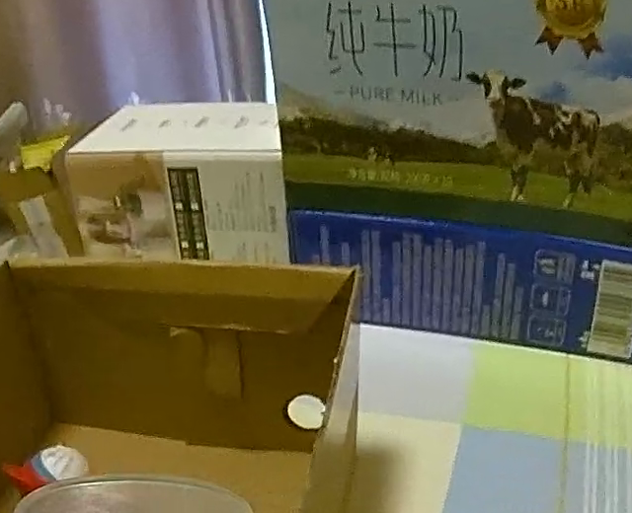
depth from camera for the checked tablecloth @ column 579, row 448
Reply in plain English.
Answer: The distance between the lens and the checked tablecloth @ column 579, row 448 is 0.450 m.
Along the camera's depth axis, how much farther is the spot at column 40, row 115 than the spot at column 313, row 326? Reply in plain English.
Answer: Along the optical axis, the spot at column 40, row 115 is offset behind the spot at column 313, row 326 by 1.313 m.
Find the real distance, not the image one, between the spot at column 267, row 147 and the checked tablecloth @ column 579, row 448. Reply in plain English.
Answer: As the crow flies, the spot at column 267, row 147 to the checked tablecloth @ column 579, row 448 is 0.305 m.
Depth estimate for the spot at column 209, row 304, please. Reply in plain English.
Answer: The spot at column 209, row 304 has a depth from the camera of 0.403 m.
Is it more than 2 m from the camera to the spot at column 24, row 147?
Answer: No
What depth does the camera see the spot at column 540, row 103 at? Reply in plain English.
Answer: In camera coordinates, the spot at column 540, row 103 has a depth of 0.473 m.
